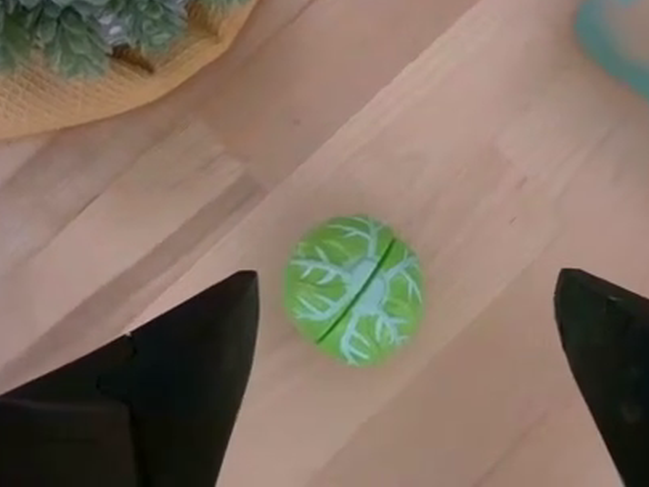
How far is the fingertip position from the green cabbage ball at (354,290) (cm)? 5.7cm
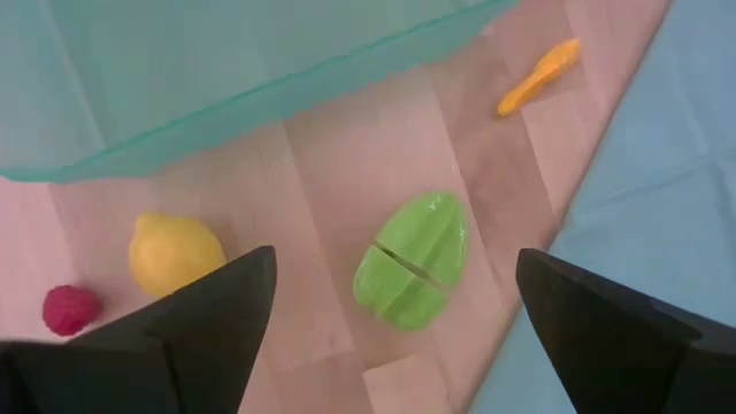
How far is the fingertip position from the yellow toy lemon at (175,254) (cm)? 12.3cm
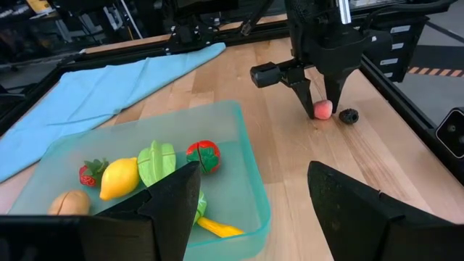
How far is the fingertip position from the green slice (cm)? 20.9cm
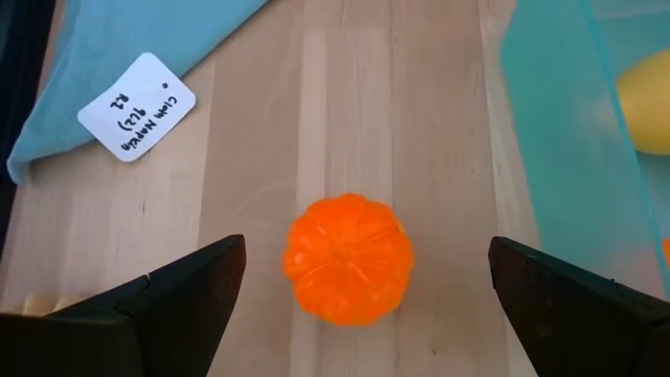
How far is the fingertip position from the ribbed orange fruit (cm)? 1.1cm
